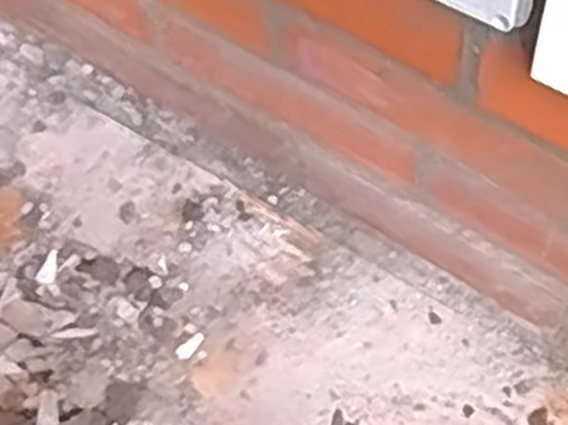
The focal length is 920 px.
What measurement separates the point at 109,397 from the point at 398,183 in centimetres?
24.2

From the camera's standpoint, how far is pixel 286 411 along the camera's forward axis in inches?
25.48

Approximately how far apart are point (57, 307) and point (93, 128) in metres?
0.176

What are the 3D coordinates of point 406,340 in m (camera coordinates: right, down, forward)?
(0.090, 0.094, 0.666)

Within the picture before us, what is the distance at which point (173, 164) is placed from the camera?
2.523ft

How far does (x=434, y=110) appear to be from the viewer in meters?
0.550

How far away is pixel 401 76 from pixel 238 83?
17.5 centimetres

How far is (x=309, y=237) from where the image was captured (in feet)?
2.362

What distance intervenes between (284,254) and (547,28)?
0.346 m

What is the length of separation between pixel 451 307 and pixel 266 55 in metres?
0.230

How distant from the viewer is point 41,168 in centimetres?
77.1

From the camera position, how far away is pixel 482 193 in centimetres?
58.1

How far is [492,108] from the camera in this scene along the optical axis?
0.505 m

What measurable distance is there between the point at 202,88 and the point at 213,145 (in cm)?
7.4

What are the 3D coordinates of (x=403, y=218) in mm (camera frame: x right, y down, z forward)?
(89, 4, 670)

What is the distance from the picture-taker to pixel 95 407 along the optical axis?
0.623 metres

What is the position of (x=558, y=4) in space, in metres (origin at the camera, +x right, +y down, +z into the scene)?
(0.121, -0.092, 0.396)

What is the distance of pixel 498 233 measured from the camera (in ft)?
1.993
